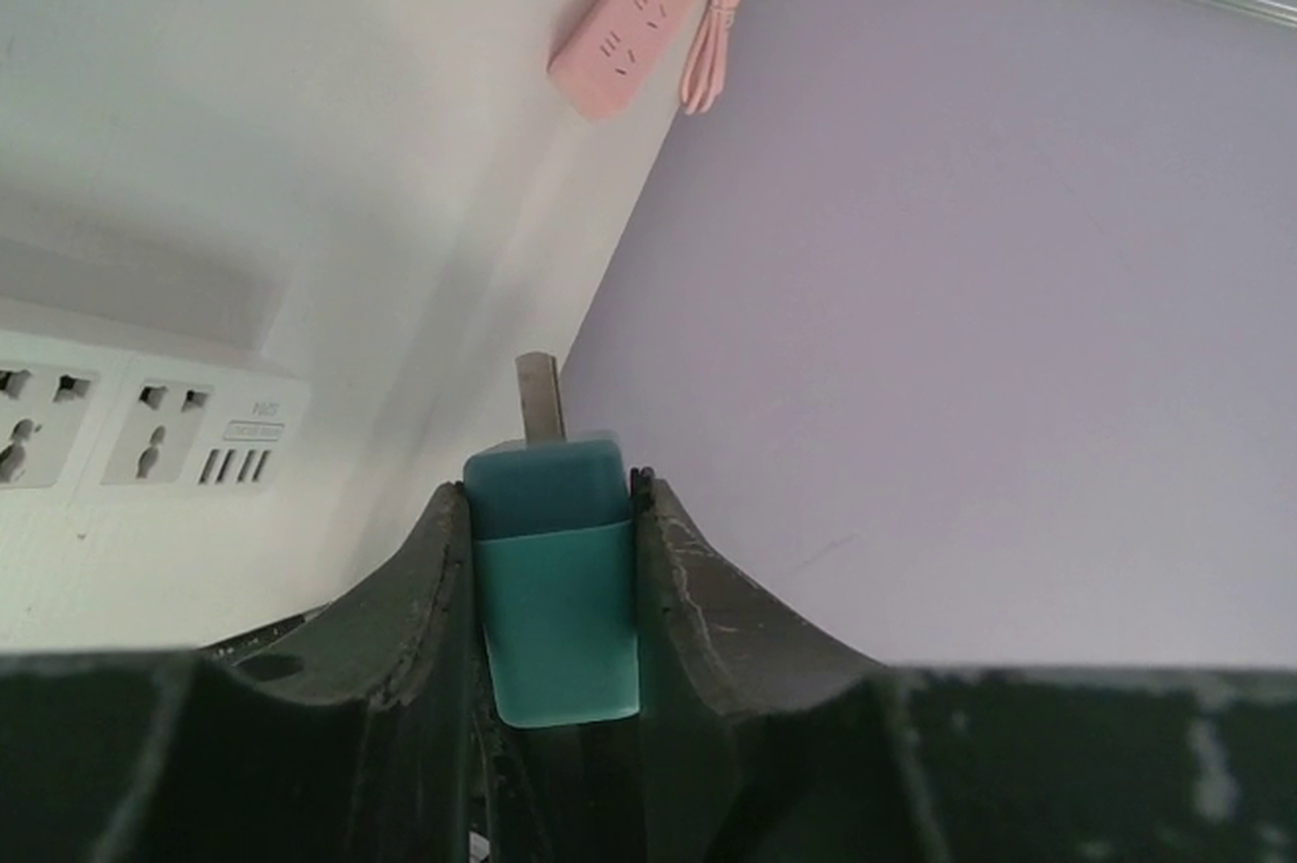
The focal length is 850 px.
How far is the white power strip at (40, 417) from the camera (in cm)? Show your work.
Actual size: about 5.2 cm
Endpoints: (21, 508), (64, 312)
Size in pixels = sqrt((64 - 21)^2 + (508 - 312)^2) = 201 px
Distance from the camera = focal length * actual size / size in pixels = 850 * 5.2 / 201 = 22.0 cm
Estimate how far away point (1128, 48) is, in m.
0.746
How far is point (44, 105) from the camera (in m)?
0.211
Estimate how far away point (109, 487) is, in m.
0.246
